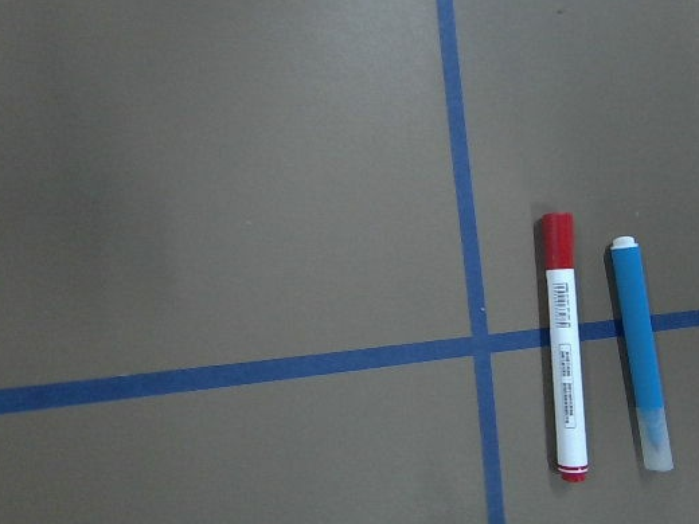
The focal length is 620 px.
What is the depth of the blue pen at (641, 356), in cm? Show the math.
True span ≈ 13.2 cm
Edges: (623, 237), (660, 471)
Span in pixels = √((660 − 623)² + (471 − 237)²) = 237 px
Depth = focal length × true span ÷ span in pixels = 620 × 13.2 ÷ 237 = 34.5 cm
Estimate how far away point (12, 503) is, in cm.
24.6
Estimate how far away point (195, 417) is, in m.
0.273
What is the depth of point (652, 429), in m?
0.347
